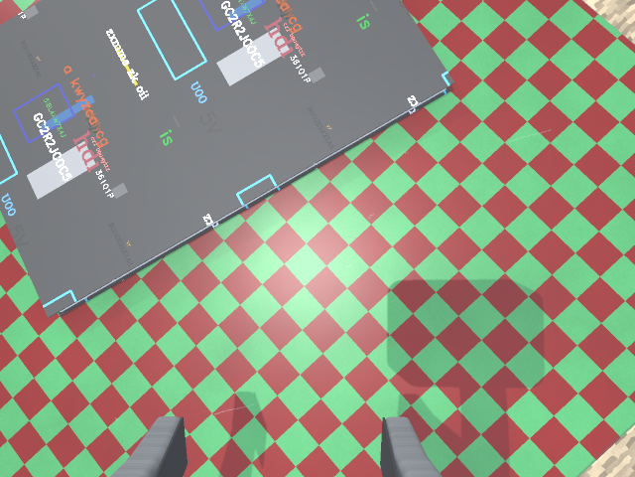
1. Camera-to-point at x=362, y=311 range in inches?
around 7.8 inches
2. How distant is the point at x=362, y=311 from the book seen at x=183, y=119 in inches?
around 5.0 inches
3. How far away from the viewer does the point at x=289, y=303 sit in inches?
around 8.0 inches
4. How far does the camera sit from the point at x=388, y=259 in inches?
around 7.9 inches
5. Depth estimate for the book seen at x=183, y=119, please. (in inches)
around 8.2 inches
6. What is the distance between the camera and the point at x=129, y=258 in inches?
around 8.0 inches
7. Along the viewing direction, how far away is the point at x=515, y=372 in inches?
around 7.5 inches
